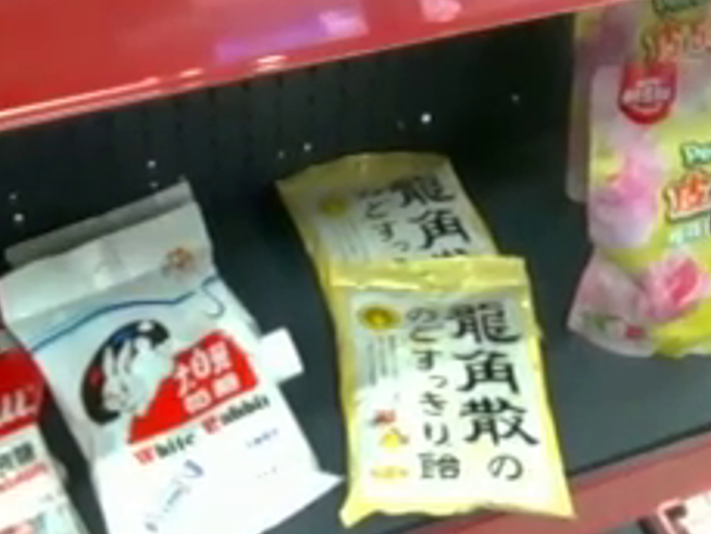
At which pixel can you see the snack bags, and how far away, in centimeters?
[457,364], 64.9 centimeters

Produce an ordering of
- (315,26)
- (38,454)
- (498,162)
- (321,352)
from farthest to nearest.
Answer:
(498,162) > (321,352) > (38,454) > (315,26)

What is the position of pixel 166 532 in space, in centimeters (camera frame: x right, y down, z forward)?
(-10.8, 15.0, 56.6)

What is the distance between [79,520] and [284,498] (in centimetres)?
11.7

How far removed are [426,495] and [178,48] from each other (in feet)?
1.28

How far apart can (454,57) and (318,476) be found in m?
0.32

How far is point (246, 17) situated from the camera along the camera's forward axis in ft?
0.86

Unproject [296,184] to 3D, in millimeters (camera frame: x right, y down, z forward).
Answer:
(-47, -60, 752)

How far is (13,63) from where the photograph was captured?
9.55 inches

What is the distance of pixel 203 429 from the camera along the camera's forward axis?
1.938 feet

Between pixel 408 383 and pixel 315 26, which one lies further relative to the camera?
pixel 408 383

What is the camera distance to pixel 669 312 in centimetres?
66.6

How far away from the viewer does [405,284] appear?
69.3cm

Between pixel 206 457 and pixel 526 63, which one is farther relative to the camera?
pixel 526 63

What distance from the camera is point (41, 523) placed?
1.808ft

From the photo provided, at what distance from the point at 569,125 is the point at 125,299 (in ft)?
1.31

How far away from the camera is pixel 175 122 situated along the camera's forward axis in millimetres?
686

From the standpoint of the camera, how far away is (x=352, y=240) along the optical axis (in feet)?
2.36
